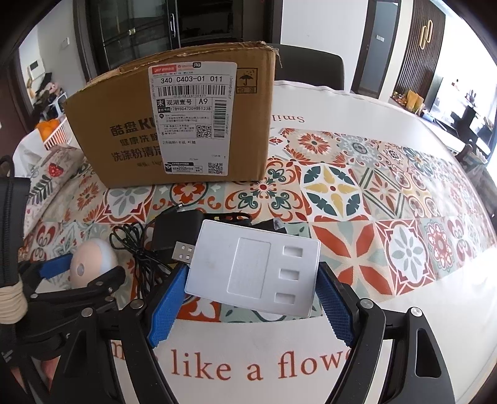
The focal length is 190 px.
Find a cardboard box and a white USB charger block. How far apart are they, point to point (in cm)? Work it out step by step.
Cardboard box: at (109, 115), depth ≈ 13.4 cm
White USB charger block: at (240, 267), depth ≈ 10.7 cm
Offset across the image ≈ 18.8 cm
Depth offset = 13.4 - 10.7 = 2.7 cm
Straight-line distance = √(offset across the image² + depth offset²) = √(18.8² + 2.7²) = 19.0 cm
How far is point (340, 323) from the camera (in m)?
0.072
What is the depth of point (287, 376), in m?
0.119
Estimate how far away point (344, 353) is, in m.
0.127
